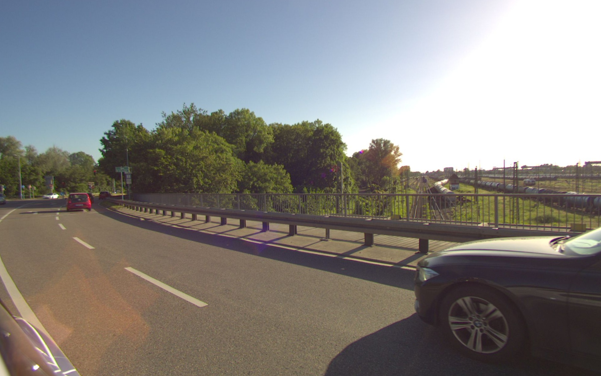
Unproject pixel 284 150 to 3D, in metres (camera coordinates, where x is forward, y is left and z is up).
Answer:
(69.77, 3.47, 8.06)

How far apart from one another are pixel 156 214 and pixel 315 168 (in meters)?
50.8

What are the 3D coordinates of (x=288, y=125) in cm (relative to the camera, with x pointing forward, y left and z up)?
(6944, 258, 1322)

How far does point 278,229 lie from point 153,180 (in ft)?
108

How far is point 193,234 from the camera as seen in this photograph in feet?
34.5

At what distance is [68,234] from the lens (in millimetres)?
10604

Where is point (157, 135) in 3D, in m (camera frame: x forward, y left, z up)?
(50.36, 22.90, 8.13)

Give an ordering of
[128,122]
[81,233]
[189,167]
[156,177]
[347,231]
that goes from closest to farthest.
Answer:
[347,231], [81,233], [189,167], [156,177], [128,122]

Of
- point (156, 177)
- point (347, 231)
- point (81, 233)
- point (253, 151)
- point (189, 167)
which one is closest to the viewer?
point (347, 231)

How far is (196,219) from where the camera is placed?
13.8 metres

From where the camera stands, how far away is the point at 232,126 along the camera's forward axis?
6360cm

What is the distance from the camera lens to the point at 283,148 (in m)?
69.8

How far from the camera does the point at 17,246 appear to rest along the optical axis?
321 inches

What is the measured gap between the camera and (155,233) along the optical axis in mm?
10630

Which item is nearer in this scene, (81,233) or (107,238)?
(107,238)

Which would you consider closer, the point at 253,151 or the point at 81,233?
the point at 81,233

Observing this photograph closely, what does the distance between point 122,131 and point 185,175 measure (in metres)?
24.3

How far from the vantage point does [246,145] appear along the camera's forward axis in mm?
68638

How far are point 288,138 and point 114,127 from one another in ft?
110

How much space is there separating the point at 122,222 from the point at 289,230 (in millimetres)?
9368

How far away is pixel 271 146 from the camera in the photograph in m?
71.5

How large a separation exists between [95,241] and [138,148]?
3716cm

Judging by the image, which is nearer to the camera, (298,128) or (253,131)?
(253,131)
